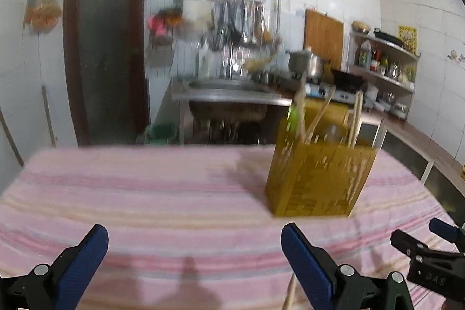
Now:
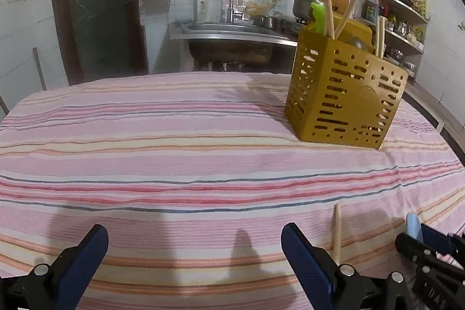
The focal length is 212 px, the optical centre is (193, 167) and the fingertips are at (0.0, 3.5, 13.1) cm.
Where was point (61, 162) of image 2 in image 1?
[82, 229]
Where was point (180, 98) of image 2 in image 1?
[177, 178]
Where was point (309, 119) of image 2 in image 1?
[282, 200]
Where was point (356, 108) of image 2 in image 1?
[324, 188]
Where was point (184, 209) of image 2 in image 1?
[175, 273]
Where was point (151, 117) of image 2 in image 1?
[153, 196]
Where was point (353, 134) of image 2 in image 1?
[322, 207]
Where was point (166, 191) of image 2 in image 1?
[162, 260]
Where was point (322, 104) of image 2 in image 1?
[294, 188]
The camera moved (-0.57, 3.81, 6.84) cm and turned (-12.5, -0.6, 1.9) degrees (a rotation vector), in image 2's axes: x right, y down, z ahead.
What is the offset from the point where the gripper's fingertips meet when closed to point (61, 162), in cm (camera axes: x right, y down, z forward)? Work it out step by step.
In image 1: (82, 229)
Lens distortion: large, but it has little effect on this depth
With the camera's turn undone = (82, 229) rotated by (12.5, 0.6, -1.9) degrees = (90, 184)
Parallax in x = 90 - 61 = 29 px
Pixels from centre = 90 - 193 = -103 px
Depth = (focal length * move right - pixels from centre * move ahead) / parallax = (212 * (-0.57) - (-103) * 6.84) / 29 = (-120.84 - (-704.52)) / 29 = 583.68 / 29 = 20.1 cm
Right of the camera: about -14.6 cm
Down from the camera: about -0.5 cm
From the fingertips = (right, down, depth) - fingertips = (-14.6, -0.5, 20.1) - (0.0, 3.5, 13.1) = (-14.6, -4.0, 7.0) cm
Between the fingers? no
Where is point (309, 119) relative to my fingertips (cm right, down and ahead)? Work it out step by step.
In image 1: (282, 200)
Lens distortion: too large to triangulate
Estimated depth: about 21.2 cm
Right of the camera: about 13.3 cm
Down from the camera: about -5.5 cm
From the fingertips = (right, down, depth) - fingertips = (13.3, -5.5, 21.2) - (0.0, 3.5, 13.1) = (13.3, -9.0, 8.1) cm
Between the fingers? no
